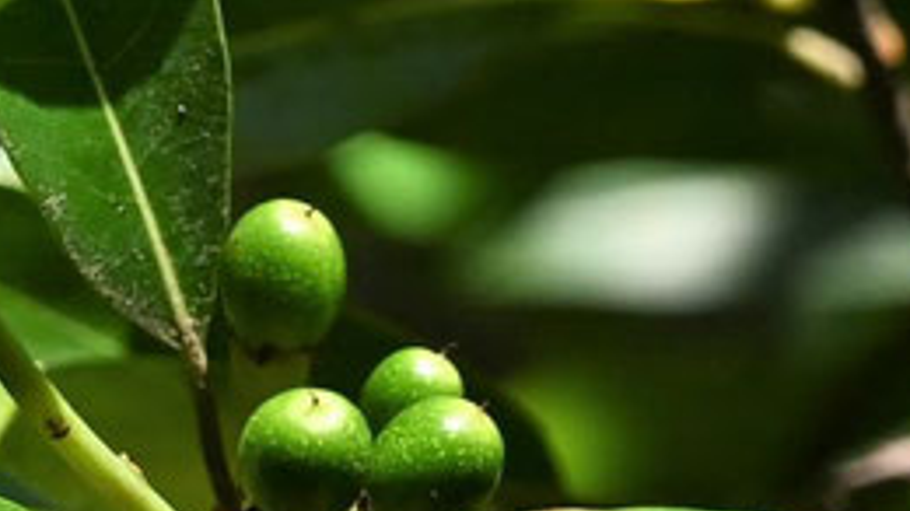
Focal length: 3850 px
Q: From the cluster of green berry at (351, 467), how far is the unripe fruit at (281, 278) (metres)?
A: roughly 0.021 metres
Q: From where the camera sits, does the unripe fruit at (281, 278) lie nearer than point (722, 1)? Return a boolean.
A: true
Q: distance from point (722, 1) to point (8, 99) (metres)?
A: roughly 0.140 metres
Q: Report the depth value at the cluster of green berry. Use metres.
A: roughly 0.297 metres
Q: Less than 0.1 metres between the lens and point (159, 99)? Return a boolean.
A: false
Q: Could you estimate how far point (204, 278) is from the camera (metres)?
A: roughly 0.322 metres
